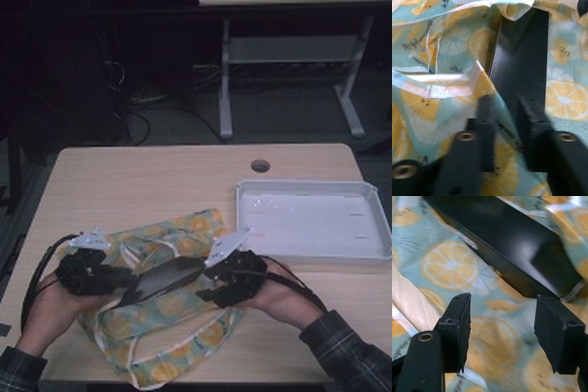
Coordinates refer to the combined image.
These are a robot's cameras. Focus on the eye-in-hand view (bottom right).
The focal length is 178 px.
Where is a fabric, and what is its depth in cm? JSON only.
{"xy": [452, 265], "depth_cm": 16.0}
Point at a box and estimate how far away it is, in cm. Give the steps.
Position in the image: (505, 233)
Endpoints: (485, 260), (526, 216)
Size in the image = sqrt((526 - 485)**2 + (260 - 216)**2) = 60 px
Real size ~ 5.2 cm
Distance = focal length * real size / size in the image = 178 * 5.2 / 60 = 15.4 cm
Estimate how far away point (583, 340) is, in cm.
7.0
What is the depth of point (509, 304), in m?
0.156
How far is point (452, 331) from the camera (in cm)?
7.0
